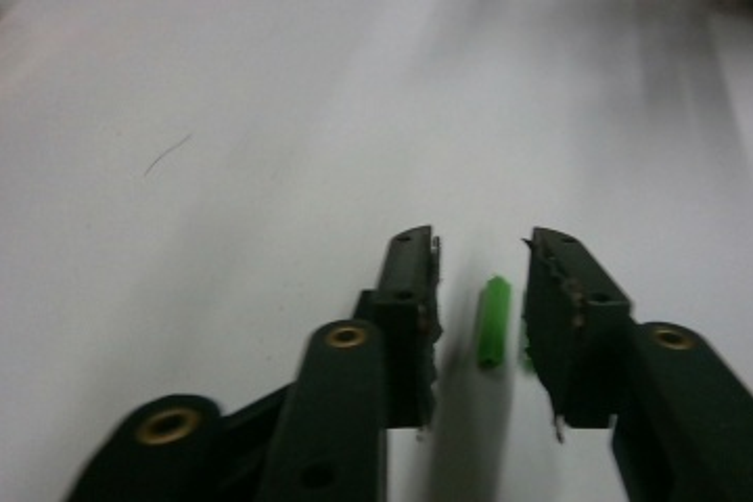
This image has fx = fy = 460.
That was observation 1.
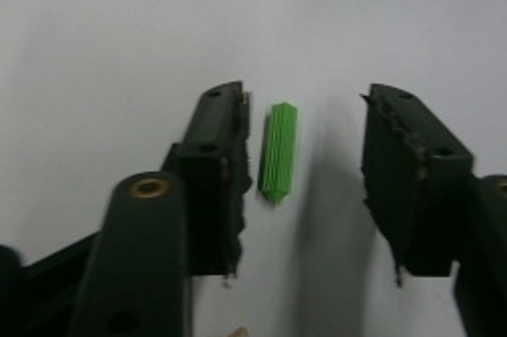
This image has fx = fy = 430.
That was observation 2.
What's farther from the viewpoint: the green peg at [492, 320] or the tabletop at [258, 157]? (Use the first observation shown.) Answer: the tabletop
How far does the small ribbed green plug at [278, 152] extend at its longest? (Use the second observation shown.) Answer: 27 mm
